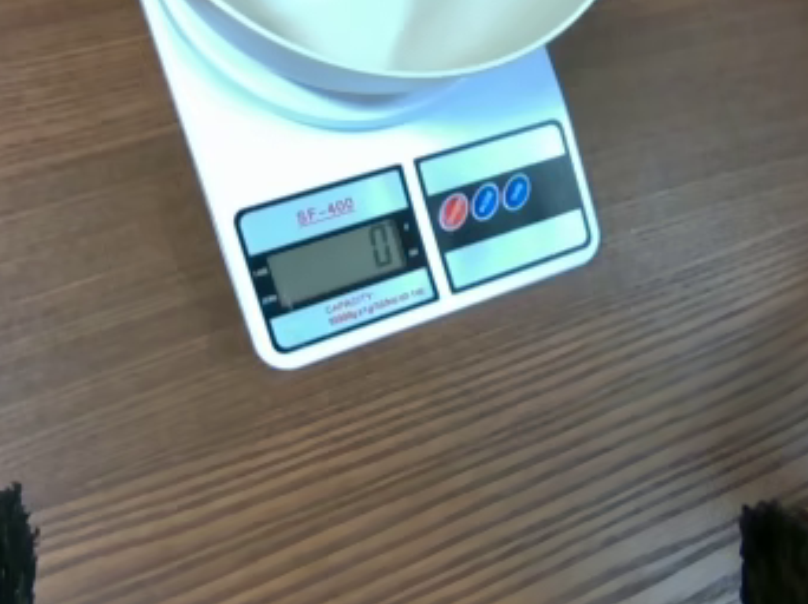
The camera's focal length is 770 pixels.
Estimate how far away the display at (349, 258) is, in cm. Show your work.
Physical span ≈ 5.0 cm
Opposite edges: (274, 284), (397, 243)
Apparent span = √((397 - 274)² + (284 - 243)²) = 130 px
Depth = focal length · physical span / apparent span = 770 · 5.0 / 130 = 29.6 cm
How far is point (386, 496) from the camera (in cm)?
30.4
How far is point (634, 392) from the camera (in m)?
0.340
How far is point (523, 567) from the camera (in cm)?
31.7
